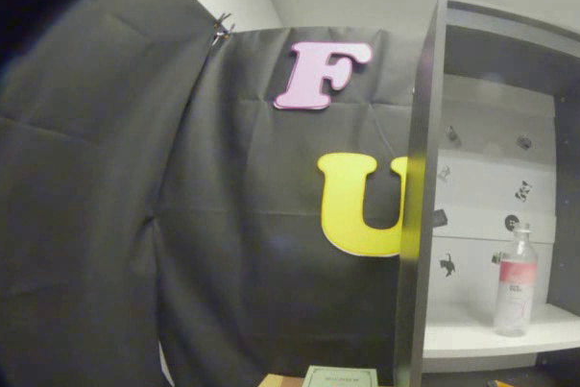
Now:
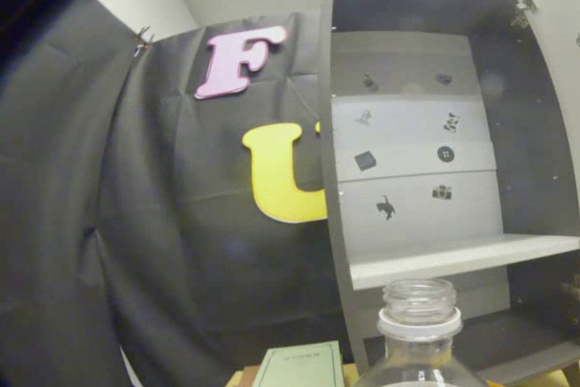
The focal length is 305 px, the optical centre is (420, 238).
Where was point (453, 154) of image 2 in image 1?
[519, 223]
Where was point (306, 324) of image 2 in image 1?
[345, 345]
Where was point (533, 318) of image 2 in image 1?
[553, 380]
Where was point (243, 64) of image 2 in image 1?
[326, 80]
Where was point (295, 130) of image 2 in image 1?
[371, 163]
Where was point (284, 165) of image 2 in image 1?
[355, 197]
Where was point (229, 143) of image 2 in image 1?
[304, 162]
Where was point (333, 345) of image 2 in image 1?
[371, 372]
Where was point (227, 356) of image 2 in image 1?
[263, 360]
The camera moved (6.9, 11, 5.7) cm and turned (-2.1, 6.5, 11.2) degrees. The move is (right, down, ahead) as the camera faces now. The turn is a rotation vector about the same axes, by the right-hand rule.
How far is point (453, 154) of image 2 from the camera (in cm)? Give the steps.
In image 1: (519, 223)
Lens distortion: too large to triangulate
Estimated depth ≈ 68.1 cm
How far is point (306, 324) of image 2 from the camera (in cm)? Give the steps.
In image 1: (345, 345)
Lens distortion: too large to triangulate
Estimated depth ≈ 76.6 cm
